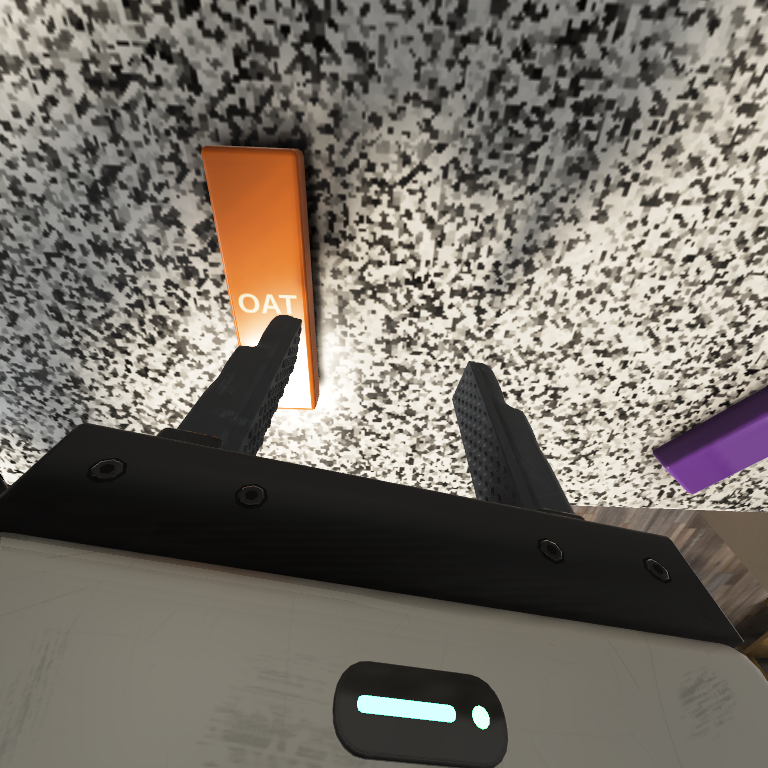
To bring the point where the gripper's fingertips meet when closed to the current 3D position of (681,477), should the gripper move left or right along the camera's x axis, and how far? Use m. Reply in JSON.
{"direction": "right", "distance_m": 0.180}

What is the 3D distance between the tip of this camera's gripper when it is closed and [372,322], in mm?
45

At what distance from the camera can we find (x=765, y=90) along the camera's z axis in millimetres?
140

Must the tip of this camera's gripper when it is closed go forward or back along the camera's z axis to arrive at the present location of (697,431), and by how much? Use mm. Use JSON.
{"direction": "forward", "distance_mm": 69}

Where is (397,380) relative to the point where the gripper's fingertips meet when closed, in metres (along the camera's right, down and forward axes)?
(0.008, 0.007, 0.057)

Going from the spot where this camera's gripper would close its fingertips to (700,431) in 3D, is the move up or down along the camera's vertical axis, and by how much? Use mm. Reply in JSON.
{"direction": "down", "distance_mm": 37}

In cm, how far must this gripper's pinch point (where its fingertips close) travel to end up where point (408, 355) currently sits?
5.1

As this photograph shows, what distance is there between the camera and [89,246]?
17.2 cm

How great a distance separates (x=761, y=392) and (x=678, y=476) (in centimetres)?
6.3

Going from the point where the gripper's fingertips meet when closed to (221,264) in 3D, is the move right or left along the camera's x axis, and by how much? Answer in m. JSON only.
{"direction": "left", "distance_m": 0.075}

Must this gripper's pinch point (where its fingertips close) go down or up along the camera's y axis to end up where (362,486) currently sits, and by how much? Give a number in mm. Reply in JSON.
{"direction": "down", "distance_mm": 27}

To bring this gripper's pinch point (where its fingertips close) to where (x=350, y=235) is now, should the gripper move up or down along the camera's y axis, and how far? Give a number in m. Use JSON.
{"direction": "up", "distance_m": 0.057}

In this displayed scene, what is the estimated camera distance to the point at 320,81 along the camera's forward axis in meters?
0.139

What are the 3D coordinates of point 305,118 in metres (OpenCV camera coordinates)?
(-0.030, -0.103, 0.145)

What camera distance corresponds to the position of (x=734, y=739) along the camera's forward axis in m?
0.046

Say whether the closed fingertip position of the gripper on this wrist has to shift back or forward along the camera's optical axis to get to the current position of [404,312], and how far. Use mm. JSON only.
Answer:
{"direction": "forward", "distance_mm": 36}

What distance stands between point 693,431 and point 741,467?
0.034m

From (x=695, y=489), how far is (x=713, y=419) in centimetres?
4.7

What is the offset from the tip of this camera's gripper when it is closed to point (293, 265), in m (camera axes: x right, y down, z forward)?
(-0.038, -0.041, 0.008)

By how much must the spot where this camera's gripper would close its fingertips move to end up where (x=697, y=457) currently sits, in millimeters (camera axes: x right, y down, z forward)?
(183, 52, 65)
